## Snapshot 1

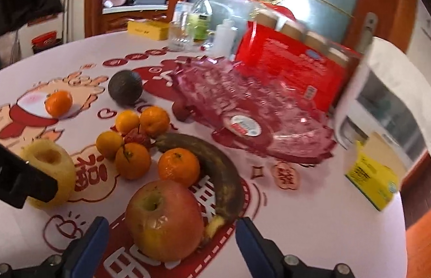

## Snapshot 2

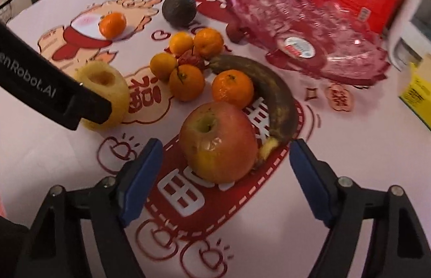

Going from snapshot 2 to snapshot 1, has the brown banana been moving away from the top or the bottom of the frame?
the top
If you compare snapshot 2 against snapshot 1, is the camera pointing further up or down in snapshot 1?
up
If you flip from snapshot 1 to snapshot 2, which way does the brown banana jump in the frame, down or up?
up
